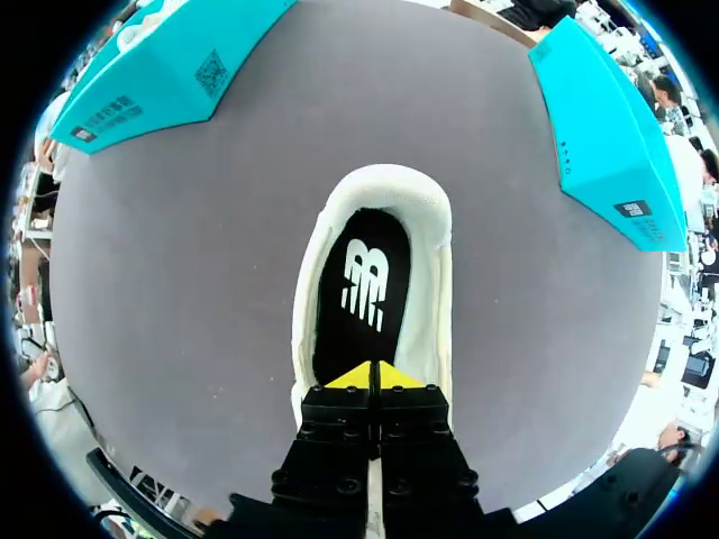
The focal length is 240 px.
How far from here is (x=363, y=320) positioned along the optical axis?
15.0 centimetres

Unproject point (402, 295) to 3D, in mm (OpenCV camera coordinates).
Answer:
(17, 13, 153)

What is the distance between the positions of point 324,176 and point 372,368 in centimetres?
15.3

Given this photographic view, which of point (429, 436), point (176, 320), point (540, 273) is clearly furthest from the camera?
point (540, 273)

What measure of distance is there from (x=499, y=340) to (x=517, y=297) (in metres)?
0.048

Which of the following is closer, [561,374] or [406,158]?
[406,158]

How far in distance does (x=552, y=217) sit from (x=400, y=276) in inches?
8.16

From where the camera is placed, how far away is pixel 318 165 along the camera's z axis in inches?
7.10

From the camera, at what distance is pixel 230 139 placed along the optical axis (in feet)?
0.550

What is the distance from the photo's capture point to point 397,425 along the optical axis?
70mm

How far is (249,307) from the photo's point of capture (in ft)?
0.591

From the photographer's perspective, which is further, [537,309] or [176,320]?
[537,309]

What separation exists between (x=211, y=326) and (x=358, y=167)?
0.194 meters

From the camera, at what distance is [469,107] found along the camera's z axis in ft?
0.636

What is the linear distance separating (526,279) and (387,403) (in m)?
0.205

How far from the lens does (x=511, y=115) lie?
20.1 cm

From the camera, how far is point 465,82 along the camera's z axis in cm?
19.3

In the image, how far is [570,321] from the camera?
222 mm

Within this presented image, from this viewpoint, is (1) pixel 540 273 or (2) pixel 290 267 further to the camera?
(1) pixel 540 273

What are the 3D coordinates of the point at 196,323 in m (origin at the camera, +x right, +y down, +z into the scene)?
(-0.171, 0.045, 0.174)

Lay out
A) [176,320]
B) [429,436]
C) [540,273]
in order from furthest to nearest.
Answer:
[540,273], [176,320], [429,436]

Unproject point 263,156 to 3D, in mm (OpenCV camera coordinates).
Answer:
(-100, -106, 174)

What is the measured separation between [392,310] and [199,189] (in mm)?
207
